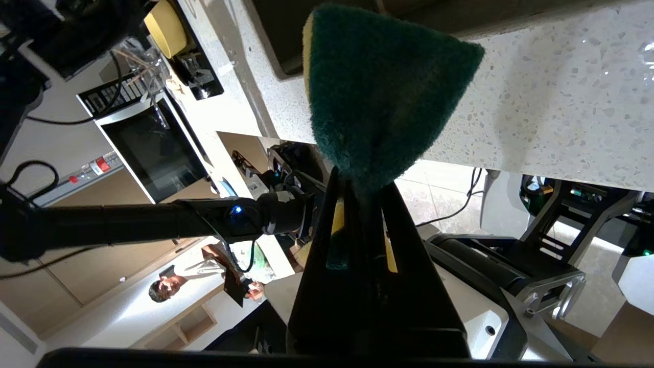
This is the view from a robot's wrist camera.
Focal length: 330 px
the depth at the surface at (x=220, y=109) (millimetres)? 818 millimetres.
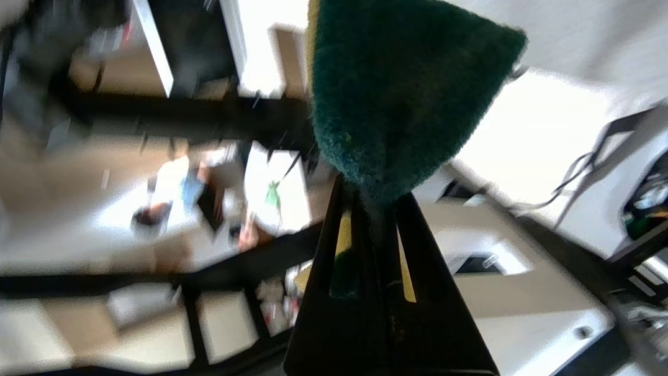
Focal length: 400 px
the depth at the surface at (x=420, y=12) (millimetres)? 101 millimetres.
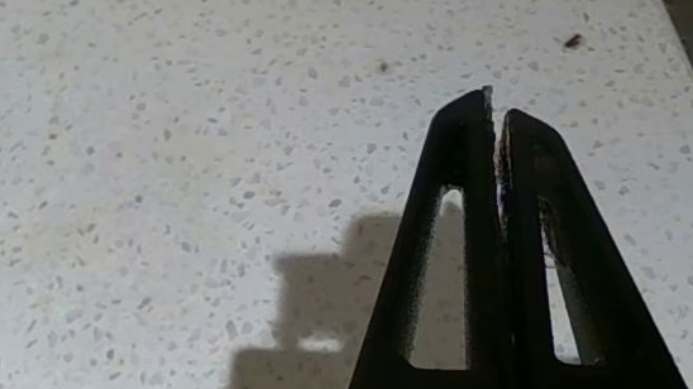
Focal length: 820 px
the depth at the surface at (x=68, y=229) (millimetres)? 295 millimetres.
